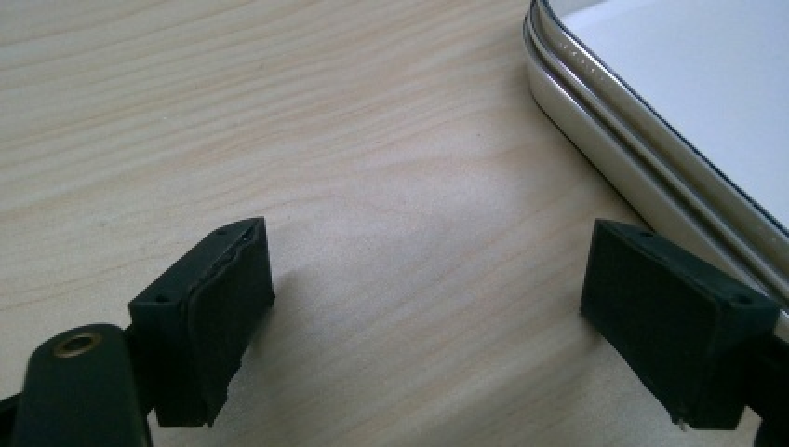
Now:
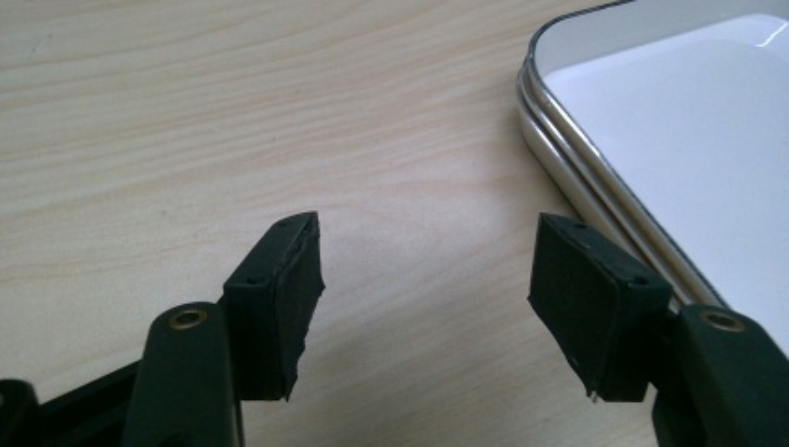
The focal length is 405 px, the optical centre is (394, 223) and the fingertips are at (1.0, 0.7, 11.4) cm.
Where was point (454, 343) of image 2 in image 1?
[478, 357]
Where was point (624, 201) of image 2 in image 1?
[682, 161]
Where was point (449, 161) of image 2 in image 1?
[448, 133]
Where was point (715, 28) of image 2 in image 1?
out of view
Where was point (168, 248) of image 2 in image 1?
[110, 268]
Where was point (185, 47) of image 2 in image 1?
[123, 25]
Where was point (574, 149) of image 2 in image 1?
[607, 105]
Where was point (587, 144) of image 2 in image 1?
[629, 96]
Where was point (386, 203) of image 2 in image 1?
[376, 190]
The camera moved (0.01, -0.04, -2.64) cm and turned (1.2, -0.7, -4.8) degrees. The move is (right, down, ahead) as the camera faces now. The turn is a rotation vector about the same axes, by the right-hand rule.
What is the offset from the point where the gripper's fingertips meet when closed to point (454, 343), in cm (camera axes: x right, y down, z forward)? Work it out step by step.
Same point in image 1: (478, 357)
Lens distortion: small
With the camera's turn undone = (478, 357) rotated by (-1.2, 0.7, 4.8) degrees = (472, 374)
Shift in y = 374 - 343 = 31 px
Pixels from centre = 374 - 223 = 151 px
Depth = (focal length × move down - pixels from centre × move ahead) / shift = (405 × (-0.04) - 151 × (-2.64)) / 31 = (-16.2 - (-398.64)) / 31 = 382.44 / 31 = 12.3 cm
Right of the camera = (x - centre x) × depth / focal length = (454 - 394) × 12.3 / 405 = 1.8 cm
Down from the camera = (y - centre y) × depth / focal length = (343 - 223) × 12.3 / 405 = 3.6 cm
Offset = (right, down, depth) - fingertips = (1.8, 3.6, 12.3) - (1.0, 0.7, 11.4) = (0.8, 2.9, 0.9) cm
Is that point where the fingertips would close? no
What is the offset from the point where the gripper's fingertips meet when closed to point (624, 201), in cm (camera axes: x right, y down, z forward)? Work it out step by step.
Same point in image 1: (682, 161)
Lens distortion: small
With the camera's turn undone = (682, 161) rotated by (-1.2, 0.7, 4.8) degrees = (693, 194)
Shift in x = 693 - 624 = 69 px
Pixels from centre = 693 - 394 = 299 px
Depth = (focal length × move right - pixels from centre × move ahead) / shift = (405 × 0.01 - 299 × (-2.64)) / 69 = (4.05 - (-789.36)) / 69 = 793.41 / 69 = 11.5 cm
Right of the camera = (x - centre x) × depth / focal length = (624 - 394) × 11.5 / 405 = 6.5 cm
Down from the camera = (y - centre y) × depth / focal length = (201 - 223) × 11.5 / 405 = -0.6 cm
Offset = (right, down, depth) - fingertips = (6.5, -0.6, 11.5) - (1.0, 0.7, 11.4) = (5.5, -1.3, 0.1) cm
Is that point where the fingertips would close? no
